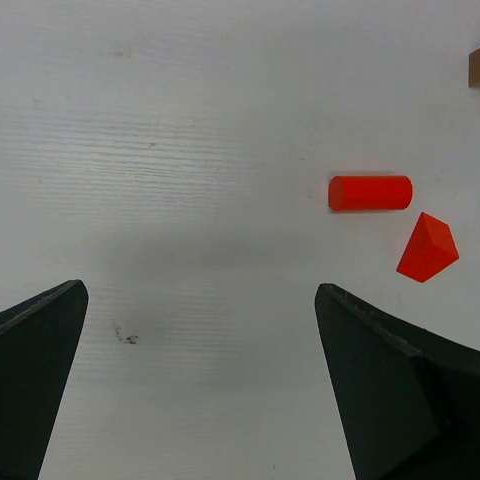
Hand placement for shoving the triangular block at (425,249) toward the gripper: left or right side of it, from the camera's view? right
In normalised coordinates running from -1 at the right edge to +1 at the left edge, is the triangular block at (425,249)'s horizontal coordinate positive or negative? negative
